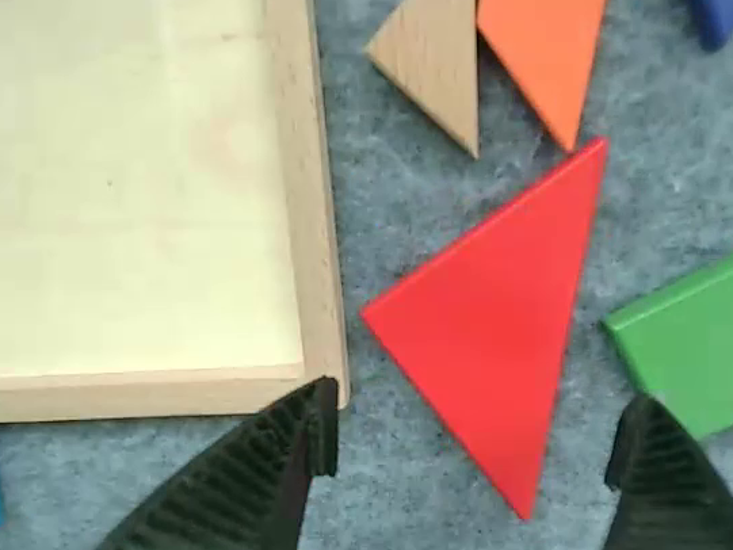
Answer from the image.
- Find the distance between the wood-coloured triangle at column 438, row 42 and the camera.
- 130 mm
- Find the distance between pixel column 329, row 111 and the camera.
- 146 mm
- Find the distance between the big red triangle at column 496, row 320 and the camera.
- 141 mm
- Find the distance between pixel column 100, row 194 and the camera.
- 156 mm
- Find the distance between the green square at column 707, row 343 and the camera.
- 136 mm
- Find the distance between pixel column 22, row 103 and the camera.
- 154 mm
